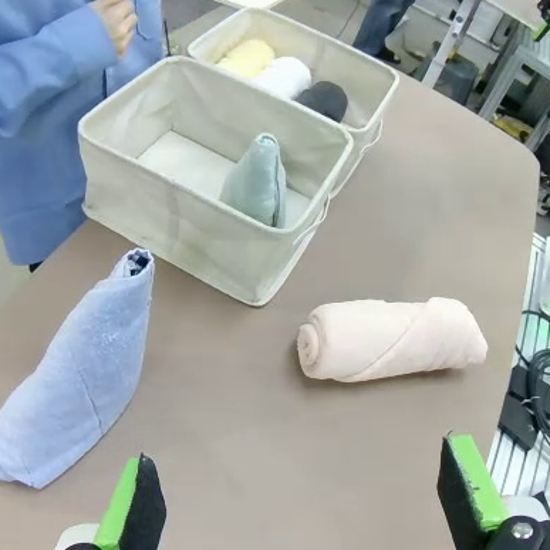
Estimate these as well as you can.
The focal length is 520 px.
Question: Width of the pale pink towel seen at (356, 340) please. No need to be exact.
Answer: Approximately 8 cm.

